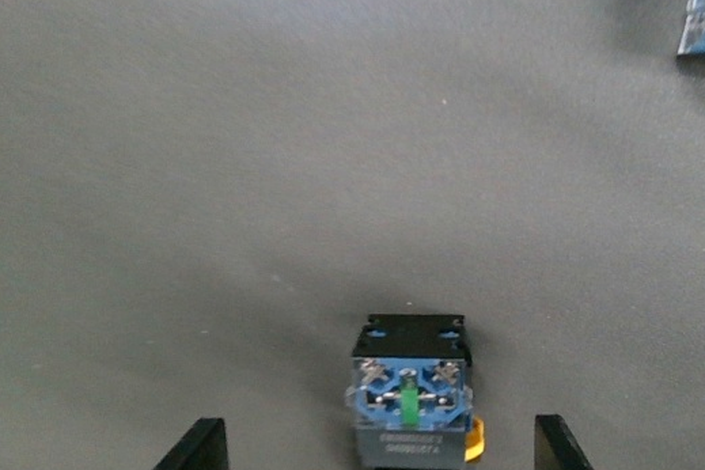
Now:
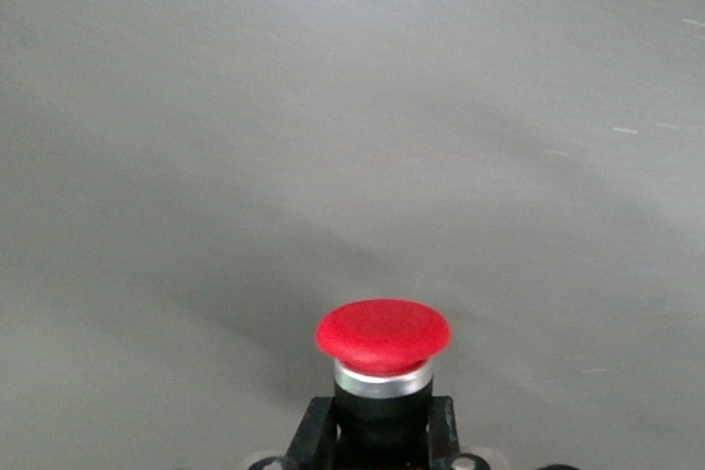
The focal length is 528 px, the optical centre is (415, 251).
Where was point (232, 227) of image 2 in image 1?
out of view
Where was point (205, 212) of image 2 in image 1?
out of view
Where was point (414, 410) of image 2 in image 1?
moved
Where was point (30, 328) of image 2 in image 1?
out of view
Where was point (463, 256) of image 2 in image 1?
out of view
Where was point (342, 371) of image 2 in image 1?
moved
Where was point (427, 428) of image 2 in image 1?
on the gripper
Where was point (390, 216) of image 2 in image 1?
out of view
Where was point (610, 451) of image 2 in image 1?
out of view
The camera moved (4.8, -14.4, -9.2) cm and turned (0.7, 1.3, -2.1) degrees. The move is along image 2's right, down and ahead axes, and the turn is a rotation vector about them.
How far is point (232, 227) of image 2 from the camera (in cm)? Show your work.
Match in image 1: out of view, so can't triangulate
Depth by eye: about 21.2 cm
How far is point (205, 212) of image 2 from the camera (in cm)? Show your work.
Match in image 1: out of view, so can't triangulate
Depth by eye: about 21.1 cm
